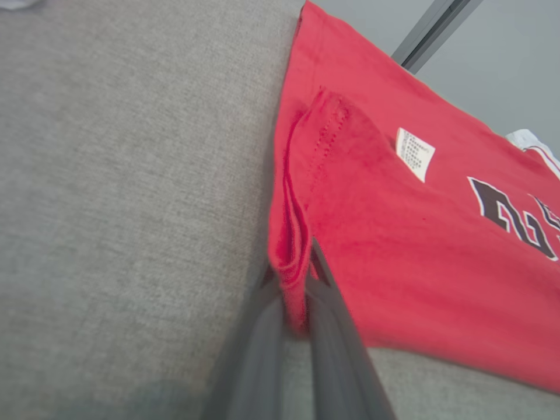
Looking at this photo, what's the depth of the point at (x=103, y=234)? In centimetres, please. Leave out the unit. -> 8.4
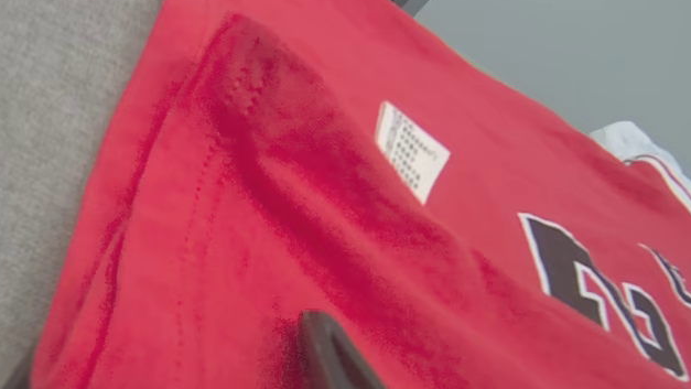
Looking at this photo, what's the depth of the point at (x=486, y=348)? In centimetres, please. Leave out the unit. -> 13.5
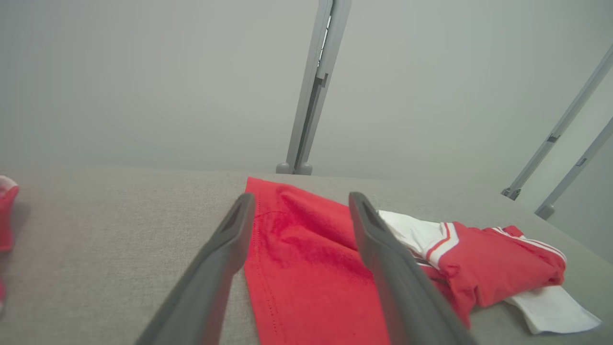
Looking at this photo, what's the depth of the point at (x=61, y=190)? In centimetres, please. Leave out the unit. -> 24.4
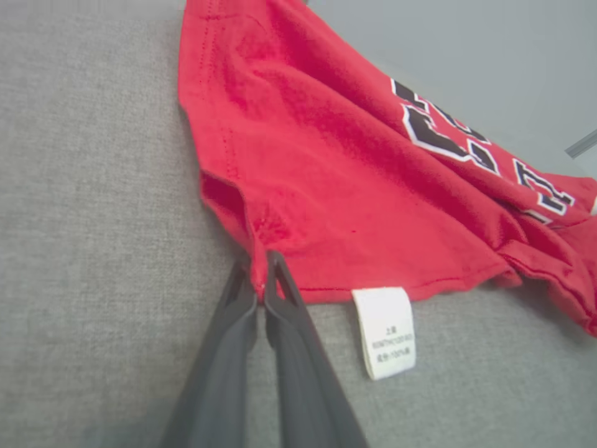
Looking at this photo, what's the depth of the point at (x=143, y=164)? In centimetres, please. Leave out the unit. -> 11.3
